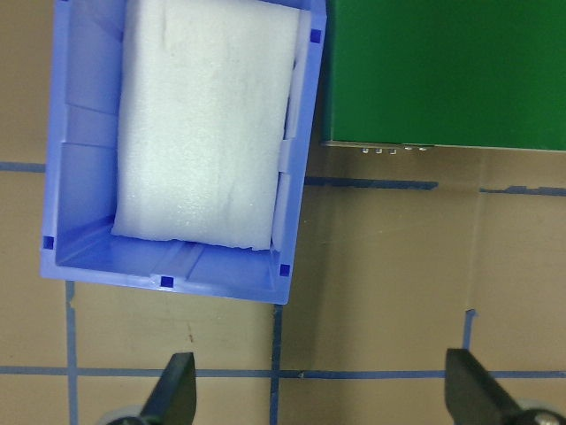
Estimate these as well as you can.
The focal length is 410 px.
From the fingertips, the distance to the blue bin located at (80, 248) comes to 28.6 centimetres.
